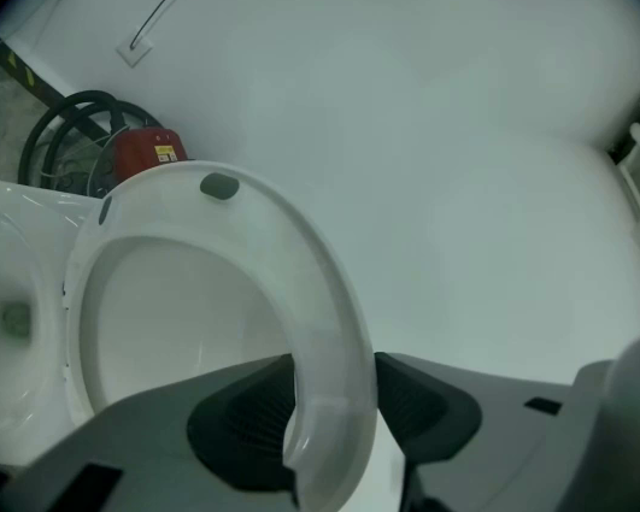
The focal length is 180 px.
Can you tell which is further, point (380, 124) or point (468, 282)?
point (380, 124)

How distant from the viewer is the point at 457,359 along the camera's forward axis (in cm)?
33.9

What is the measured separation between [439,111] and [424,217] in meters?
0.438

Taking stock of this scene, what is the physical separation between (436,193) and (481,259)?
21.8 cm

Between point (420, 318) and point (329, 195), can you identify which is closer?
point (420, 318)

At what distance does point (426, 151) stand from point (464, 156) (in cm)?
14.3

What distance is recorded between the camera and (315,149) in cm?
46.4

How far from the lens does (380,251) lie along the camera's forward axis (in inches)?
16.13

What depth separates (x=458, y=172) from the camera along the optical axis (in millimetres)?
424

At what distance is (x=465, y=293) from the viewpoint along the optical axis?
1.228 feet

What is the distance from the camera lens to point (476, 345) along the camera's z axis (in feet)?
1.094

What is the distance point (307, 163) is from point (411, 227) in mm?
317

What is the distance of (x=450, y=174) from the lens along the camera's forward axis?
42.5 cm

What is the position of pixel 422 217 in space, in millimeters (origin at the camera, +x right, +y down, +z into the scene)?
(257, -100, 413)

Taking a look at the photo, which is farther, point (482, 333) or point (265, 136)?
point (265, 136)

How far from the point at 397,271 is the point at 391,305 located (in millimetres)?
80

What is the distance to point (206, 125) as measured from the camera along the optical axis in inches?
19.72

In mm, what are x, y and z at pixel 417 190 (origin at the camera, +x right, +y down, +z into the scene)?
(254, -174, 425)

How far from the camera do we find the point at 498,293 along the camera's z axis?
13.84 inches

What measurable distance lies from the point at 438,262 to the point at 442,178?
0.794 ft

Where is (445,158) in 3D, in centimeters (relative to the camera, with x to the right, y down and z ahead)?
(36.5, -29.5, 43.3)
